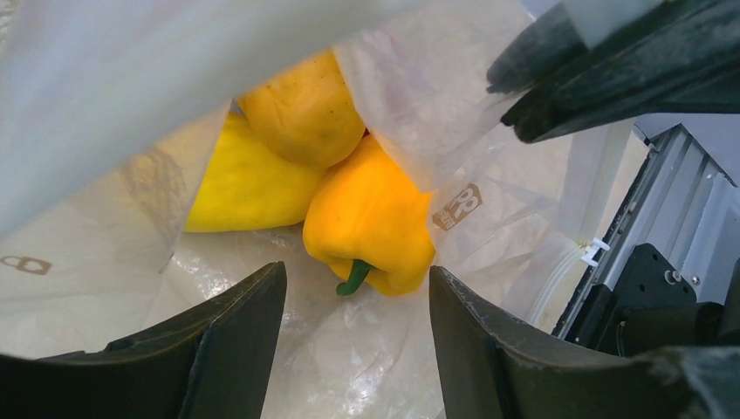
**Question:** If the camera's axes are x right, y down, z forward, what are the coordinates of the yellow pepper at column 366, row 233 relative to the camera, in inches?
**Answer:** -0.2, 0.4, 6.8

